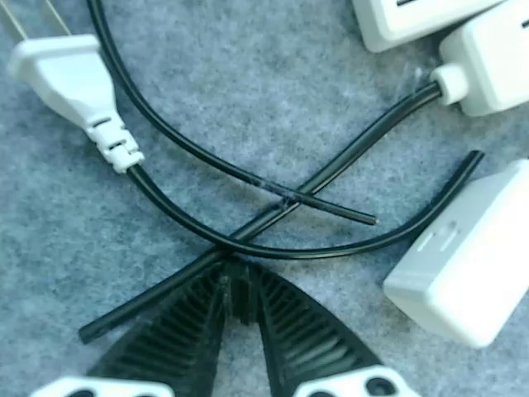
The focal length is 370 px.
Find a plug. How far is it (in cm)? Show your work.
Pixel: (63, 68)
Endpoints: (47, 106), (97, 51)
Size in pixels = √((97 − 47)² + (106 − 51)²) = 74 px
Actual size ≈ 2.1 cm
Depth = focal length × actual size ÷ size in pixels = 370 × 2.1 ÷ 74 = 10.5 cm
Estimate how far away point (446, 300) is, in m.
0.09
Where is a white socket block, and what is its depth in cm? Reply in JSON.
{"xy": [459, 281], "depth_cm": 8.9}
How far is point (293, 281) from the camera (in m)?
0.12
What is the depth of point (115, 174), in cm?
11.4
